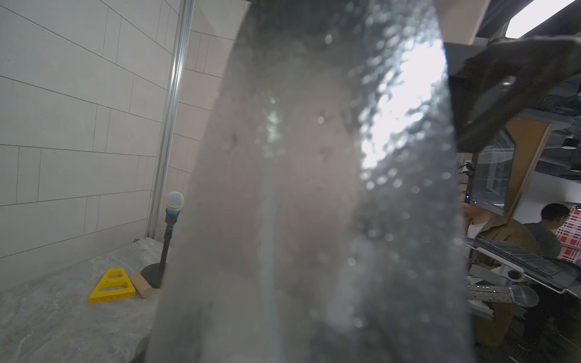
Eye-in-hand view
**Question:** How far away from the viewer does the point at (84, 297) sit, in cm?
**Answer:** approximately 51.3 centimeters

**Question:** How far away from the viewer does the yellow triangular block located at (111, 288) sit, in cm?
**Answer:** approximately 56.1 centimeters

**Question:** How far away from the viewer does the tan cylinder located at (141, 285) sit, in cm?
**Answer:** approximately 58.1 centimeters

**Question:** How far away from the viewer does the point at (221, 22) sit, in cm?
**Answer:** approximately 75.1 centimeters

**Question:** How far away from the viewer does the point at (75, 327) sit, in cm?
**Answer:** approximately 43.8 centimeters

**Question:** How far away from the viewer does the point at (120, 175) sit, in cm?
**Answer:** approximately 69.6 centimeters

